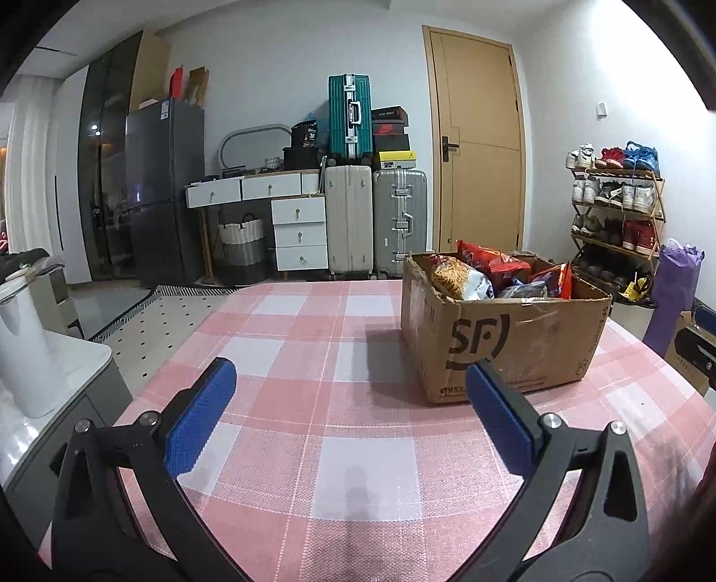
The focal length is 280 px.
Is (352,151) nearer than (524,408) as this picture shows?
No

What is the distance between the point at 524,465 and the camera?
0.05 m

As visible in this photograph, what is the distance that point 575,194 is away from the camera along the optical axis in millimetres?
1302

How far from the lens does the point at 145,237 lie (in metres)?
1.66

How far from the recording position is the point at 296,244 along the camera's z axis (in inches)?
70.89

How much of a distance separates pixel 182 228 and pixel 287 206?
0.82 metres

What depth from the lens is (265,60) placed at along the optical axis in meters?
1.66

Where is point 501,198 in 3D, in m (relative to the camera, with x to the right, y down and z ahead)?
(1.362, -0.747, 2.182)

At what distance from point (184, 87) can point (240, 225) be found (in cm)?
150.0

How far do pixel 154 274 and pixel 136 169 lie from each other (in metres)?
0.84

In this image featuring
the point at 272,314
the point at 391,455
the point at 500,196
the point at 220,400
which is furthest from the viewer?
the point at 500,196

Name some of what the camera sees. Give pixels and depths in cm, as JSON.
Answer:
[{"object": "white drawer desk", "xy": [287, 210], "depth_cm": 171.8}, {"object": "wooden door", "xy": [478, 156], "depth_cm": 204.7}, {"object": "brown SF Express cardboard box", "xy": [506, 345], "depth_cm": 20.6}, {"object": "pink checked tablecloth", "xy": [313, 403], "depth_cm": 24.2}, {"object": "fridge", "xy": [165, 192], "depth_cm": 156.8}]

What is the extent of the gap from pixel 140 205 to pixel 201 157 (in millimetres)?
650

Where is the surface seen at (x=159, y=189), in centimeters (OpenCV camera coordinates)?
(-137.7, -65.5, 155.6)

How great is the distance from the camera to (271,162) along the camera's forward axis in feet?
5.93

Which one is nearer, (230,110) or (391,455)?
(391,455)

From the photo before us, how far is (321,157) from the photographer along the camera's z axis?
5.498 feet

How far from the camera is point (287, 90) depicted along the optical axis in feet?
5.85
